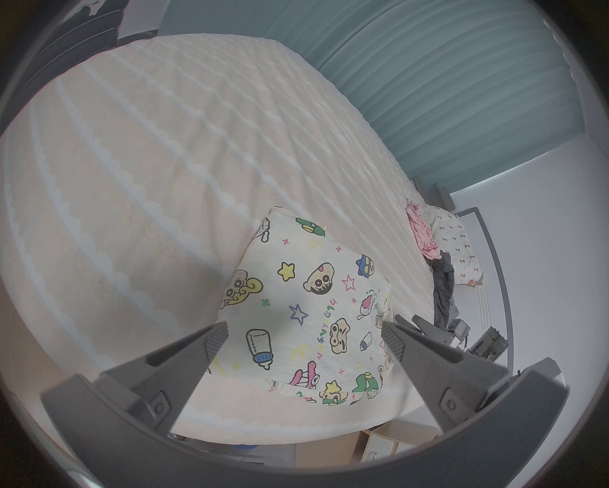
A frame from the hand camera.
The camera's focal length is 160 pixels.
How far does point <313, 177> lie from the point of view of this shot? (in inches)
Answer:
Looks like 12.8 inches.
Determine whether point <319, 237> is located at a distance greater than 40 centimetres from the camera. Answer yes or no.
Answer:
No.
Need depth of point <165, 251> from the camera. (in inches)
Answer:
It's 5.5 inches away.
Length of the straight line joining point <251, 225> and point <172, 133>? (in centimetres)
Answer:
About 18.1 centimetres, straight-line.
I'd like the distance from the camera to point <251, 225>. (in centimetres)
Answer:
It's 21.1 centimetres away.
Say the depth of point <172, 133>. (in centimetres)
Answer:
The camera is 16.5 centimetres from point <172, 133>.
